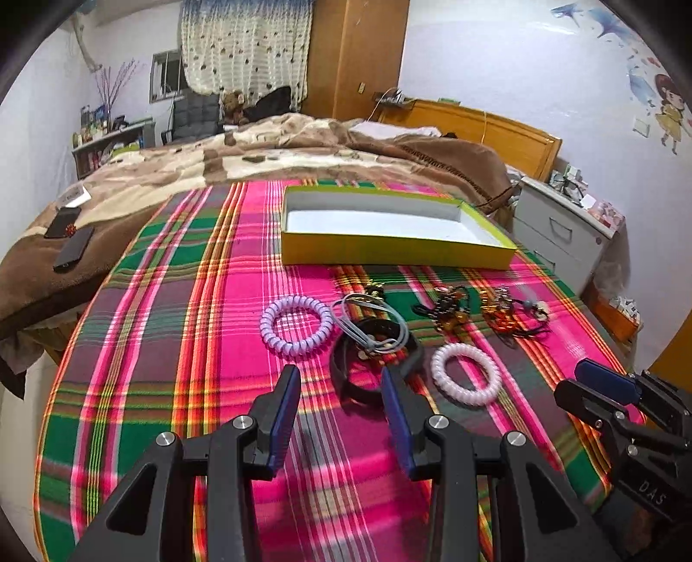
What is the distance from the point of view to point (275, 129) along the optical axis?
3.770 ft

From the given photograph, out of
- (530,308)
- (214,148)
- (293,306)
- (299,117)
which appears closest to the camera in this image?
(293,306)

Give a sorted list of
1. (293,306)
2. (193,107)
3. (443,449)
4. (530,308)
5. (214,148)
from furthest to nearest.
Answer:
(193,107)
(214,148)
(530,308)
(293,306)
(443,449)

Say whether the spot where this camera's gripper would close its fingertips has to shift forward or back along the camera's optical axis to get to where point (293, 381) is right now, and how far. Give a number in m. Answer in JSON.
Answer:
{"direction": "back", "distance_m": 0.024}

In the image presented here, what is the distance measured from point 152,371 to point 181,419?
4.4cm

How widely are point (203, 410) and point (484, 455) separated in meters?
0.142

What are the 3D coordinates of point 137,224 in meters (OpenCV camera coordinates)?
(-0.433, -0.163, 0.418)

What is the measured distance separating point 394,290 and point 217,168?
2.447 ft

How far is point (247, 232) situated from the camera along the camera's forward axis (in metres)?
0.289

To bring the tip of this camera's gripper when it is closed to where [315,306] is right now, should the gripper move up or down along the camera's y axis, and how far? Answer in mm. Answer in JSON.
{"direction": "up", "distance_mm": 32}

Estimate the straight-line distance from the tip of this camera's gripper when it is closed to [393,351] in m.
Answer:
0.047

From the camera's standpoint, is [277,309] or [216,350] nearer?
[216,350]

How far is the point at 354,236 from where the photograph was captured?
0.772 ft

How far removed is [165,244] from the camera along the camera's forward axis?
25.4 centimetres

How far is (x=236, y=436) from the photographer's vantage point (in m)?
0.068

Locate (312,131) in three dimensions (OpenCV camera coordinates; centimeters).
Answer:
(-15.6, -87.5, 115.1)

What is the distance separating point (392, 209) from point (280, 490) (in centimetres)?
36.7

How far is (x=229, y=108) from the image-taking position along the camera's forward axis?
1757 mm

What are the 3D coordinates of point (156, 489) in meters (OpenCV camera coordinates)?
(-0.048, 0.048, 0.042)

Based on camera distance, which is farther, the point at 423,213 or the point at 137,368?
the point at 423,213

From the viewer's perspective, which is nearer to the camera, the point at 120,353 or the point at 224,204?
the point at 120,353

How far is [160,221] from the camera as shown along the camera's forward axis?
0.296 m

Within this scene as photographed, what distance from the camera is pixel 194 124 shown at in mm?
1708

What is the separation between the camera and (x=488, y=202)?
0.766m

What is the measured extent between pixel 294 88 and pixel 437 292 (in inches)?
107.29

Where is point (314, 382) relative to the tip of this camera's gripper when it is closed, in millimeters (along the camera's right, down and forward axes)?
(-17, 14, 27)

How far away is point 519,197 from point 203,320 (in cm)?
105.4
